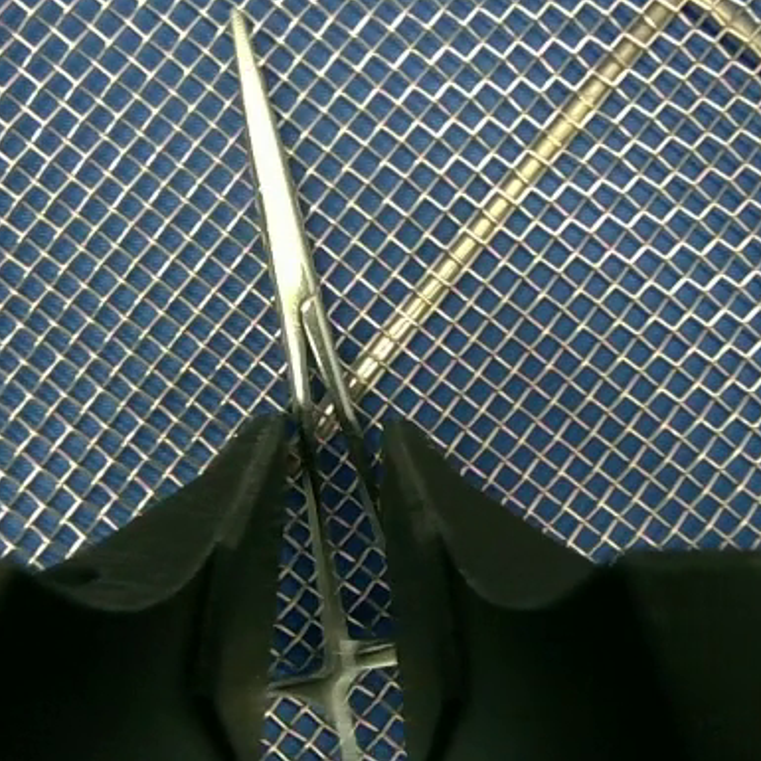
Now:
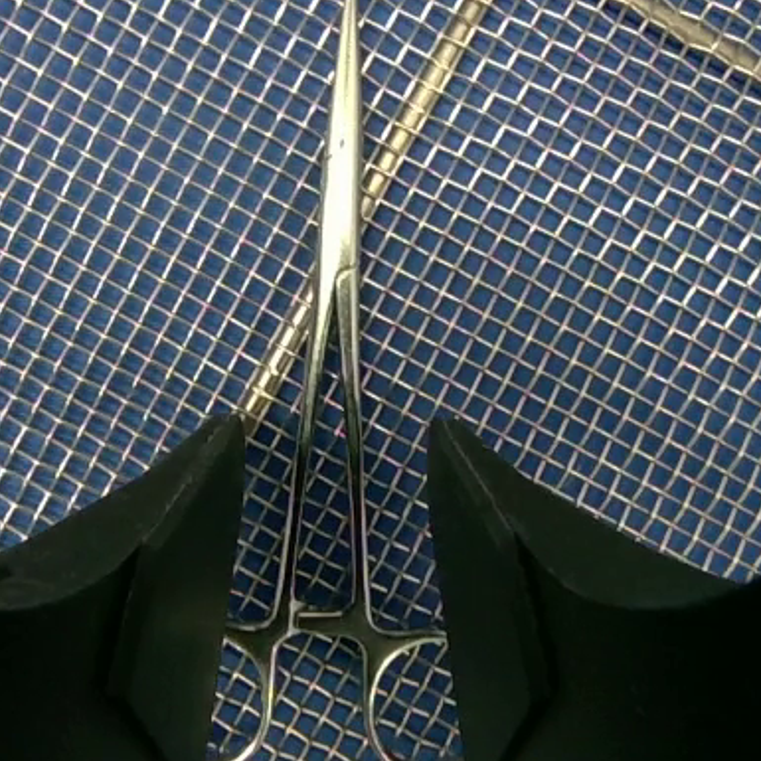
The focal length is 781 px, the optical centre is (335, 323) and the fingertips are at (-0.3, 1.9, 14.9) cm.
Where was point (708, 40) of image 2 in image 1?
out of view
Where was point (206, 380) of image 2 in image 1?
[256, 378]
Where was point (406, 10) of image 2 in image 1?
[561, 40]
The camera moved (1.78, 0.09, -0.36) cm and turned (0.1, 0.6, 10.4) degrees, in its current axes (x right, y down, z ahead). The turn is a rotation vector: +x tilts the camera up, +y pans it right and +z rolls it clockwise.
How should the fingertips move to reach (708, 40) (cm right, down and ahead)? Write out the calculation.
In image 1: out of view, so can't triangulate
Depth ≈ 16.0 cm
Right of the camera = (x - centre x) × depth / focal length = (708 - 335) × 16.0 / 781 = 7.6 cm
Down from the camera = (y - centre y) × depth / focal length = (40 - 323) × 16.0 / 781 = -5.8 cm
From the fingertips = (right, down, depth) - fingertips = (7.6, -5.8, 16.0) - (-0.3, 1.9, 14.9) = (7.9, -7.7, 1.1) cm
Between the fingers? no
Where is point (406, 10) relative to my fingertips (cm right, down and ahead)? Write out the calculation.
In image 1: (561, 40)
Lens distortion: small
Corrected for the turn = (561, 40) rotated by (-0.1, -0.6, -10.4) degrees = (498, 7)
Parallax in x = 498 - 406 = 92 px
Pixels from centre = 498 - 335 = 163 px
Depth = (focal length × move right - pixels from centre × move ahead) / parallax = (781 × 1.78 - 163 × (-0.36)) / 92 = (1390.18 - (-58.68)) / 92 = 1448.86 / 92 = 15.7 cm
Right of the camera = (x - centre x) × depth / focal length = (406 - 335) × 15.7 / 781 = 1.4 cm
Down from the camera = (y - centre y) × depth / focal length = (10 - 323) × 15.7 / 781 = -6.3 cm
From the fingertips = (right, down, depth) - fingertips = (1.4, -6.3, 15.7) - (-0.3, 1.9, 14.9) = (1.7, -8.2, 0.8) cm
Between the fingers? no
